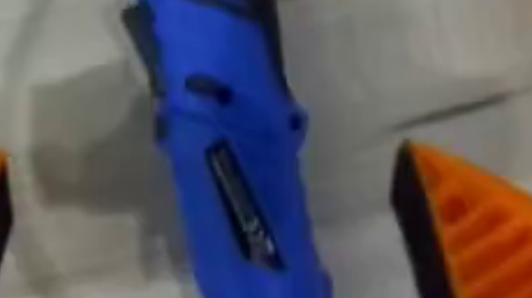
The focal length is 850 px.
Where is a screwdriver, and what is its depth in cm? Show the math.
Location: (216, 197)
Edges: (162, 152), (303, 115)
Span in pixels = √((303 − 162)² + (152 − 115)²) = 146 px
True span ≈ 5.4 cm
Distance = focal length × true span / span in pixels = 850 × 5.4 / 146 = 31.4 cm
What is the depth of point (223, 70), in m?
0.301
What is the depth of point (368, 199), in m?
0.347
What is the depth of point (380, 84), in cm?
34.2
